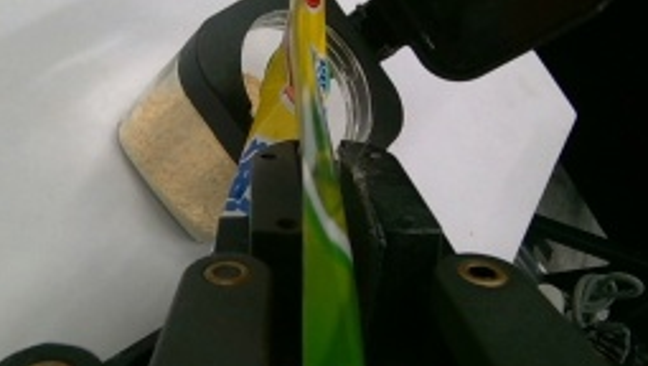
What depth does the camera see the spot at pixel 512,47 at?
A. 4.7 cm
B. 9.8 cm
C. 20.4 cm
C
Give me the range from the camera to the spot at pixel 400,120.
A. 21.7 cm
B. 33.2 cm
A
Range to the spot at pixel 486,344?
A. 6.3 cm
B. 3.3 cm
A
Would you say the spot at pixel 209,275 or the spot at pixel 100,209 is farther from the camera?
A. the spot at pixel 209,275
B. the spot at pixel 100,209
B
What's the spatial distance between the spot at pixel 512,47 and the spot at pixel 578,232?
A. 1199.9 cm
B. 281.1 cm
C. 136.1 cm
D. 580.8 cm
C
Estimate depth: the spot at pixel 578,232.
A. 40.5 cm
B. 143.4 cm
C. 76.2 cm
B
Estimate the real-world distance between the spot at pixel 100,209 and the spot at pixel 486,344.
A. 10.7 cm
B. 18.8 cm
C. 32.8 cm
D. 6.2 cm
B
